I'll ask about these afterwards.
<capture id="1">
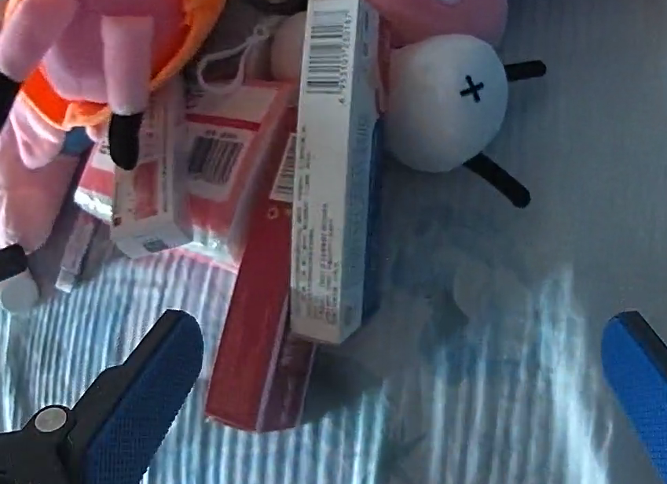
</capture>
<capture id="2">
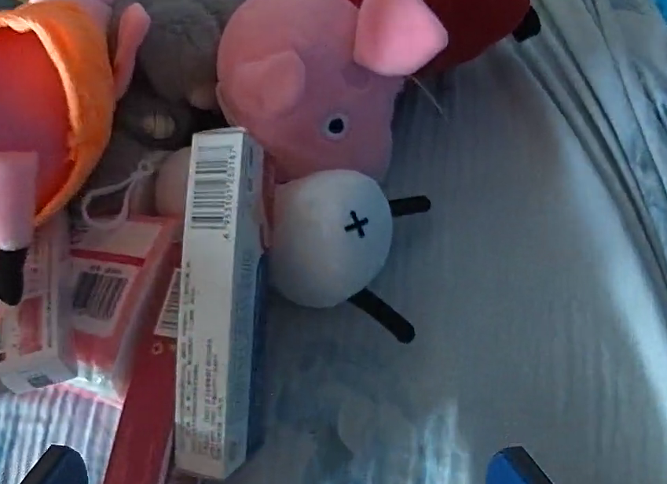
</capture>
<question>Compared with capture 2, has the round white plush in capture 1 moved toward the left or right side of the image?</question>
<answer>right</answer>
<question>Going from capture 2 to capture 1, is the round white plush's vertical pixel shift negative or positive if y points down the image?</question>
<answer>negative</answer>
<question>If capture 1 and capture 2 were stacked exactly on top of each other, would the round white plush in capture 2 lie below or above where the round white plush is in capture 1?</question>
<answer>below</answer>
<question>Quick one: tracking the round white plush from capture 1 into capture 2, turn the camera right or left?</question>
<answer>left</answer>
